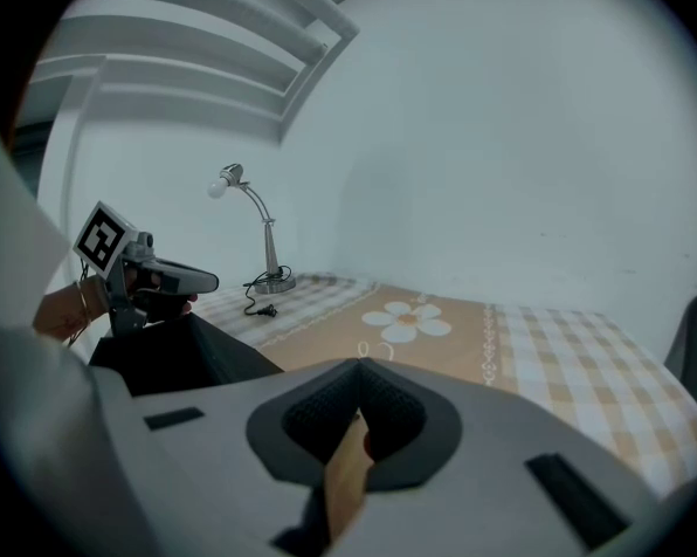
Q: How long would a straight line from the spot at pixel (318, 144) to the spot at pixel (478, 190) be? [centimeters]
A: 62.0 centimeters
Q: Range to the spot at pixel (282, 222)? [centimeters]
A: 84.7 centimeters
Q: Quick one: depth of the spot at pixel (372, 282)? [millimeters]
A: 571 millimeters
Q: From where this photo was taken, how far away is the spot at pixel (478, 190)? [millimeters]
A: 336 millimeters
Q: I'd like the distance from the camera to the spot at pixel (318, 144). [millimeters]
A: 609 millimeters
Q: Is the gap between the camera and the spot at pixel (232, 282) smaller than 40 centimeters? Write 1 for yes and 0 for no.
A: 0
